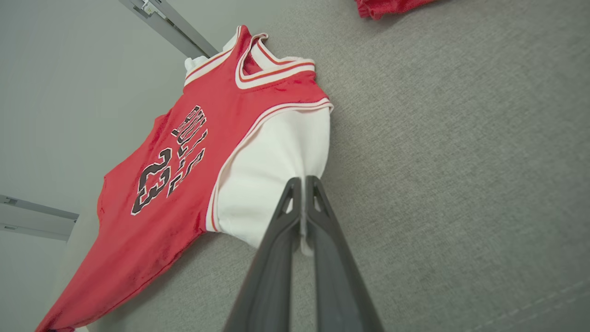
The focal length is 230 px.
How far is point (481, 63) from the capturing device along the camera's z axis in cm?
14.8

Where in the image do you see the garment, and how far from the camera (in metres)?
[184, 152], 0.291 metres

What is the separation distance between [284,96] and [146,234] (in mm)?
205

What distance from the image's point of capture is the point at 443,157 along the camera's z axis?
0.142 m

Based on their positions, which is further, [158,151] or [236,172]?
[158,151]

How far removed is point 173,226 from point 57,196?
3.825ft

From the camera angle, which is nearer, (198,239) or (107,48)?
(198,239)

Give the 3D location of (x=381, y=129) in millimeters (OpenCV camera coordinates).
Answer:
(65, -26, 168)

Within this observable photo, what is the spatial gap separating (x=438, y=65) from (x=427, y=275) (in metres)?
0.144

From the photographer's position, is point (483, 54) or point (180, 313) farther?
point (180, 313)

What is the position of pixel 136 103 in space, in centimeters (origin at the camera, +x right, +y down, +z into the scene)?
(-51.9, -20.2, 73.7)

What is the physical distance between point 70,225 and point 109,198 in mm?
1018

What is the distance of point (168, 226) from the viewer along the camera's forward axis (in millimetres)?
220

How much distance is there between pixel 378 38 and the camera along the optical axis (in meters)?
0.203

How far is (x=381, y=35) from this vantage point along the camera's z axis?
0.667ft

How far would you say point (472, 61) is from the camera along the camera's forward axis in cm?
15.2

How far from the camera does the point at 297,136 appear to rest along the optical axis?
0.475 ft

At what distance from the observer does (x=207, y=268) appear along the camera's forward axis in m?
0.211
